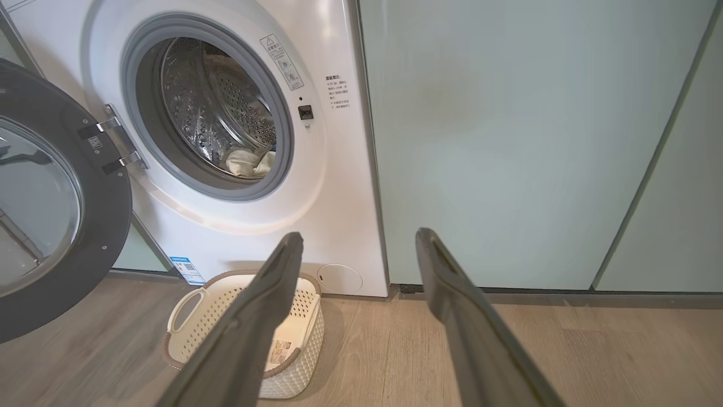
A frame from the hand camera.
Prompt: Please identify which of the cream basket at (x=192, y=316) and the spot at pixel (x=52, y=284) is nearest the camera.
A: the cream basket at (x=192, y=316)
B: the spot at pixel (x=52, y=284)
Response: B

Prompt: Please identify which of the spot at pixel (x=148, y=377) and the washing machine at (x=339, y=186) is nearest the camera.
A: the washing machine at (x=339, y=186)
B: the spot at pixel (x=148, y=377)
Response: A

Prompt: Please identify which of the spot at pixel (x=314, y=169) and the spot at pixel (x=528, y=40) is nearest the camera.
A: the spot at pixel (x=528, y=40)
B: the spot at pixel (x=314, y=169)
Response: A

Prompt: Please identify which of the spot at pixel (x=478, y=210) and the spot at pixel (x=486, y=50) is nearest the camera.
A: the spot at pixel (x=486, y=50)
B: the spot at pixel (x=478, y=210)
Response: A

